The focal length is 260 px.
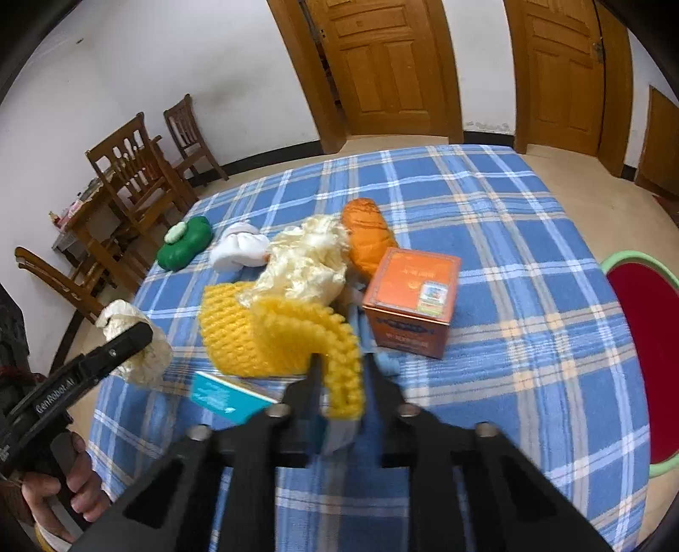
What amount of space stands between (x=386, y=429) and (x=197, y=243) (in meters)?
0.324

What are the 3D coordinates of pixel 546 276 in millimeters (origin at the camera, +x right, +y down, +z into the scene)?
(161, -15, 157)

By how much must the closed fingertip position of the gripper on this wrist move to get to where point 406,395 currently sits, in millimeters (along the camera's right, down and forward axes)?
(38, 24, 15)

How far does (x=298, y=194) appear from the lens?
12.70 inches

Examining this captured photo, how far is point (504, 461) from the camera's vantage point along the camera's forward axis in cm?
5.2

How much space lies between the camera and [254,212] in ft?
1.080

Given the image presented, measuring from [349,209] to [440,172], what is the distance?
0.184 meters

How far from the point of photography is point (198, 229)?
30.6cm

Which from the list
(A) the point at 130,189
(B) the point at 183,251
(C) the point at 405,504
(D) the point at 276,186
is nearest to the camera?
(C) the point at 405,504

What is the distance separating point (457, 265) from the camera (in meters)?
0.129

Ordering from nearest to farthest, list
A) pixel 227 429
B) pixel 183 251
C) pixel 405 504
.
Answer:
1. pixel 227 429
2. pixel 405 504
3. pixel 183 251

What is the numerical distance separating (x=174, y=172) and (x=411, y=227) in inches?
66.29

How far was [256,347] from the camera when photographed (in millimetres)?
148

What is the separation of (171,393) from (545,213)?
1.322 feet

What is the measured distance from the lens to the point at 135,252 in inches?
52.73

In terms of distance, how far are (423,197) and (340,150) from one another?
69.27 inches

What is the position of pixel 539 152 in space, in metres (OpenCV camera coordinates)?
(1.350, -0.966, 1.177)

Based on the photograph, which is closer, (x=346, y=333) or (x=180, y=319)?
(x=346, y=333)

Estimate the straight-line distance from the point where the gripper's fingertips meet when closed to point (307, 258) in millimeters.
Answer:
59

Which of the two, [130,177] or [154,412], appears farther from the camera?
[130,177]

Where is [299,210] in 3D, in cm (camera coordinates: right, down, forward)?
(-4.9, -10.1, 29.6)

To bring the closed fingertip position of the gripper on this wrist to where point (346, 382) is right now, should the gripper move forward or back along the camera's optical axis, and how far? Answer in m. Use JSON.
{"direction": "back", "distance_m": 0.022}

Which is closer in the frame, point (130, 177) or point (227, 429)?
point (227, 429)

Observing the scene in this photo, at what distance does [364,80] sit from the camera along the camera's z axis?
1.394m

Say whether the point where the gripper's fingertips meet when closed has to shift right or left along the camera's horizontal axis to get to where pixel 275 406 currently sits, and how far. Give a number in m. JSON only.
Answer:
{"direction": "left", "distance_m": 0.022}

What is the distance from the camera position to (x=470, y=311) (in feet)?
0.535

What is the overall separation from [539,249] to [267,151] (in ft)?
6.963
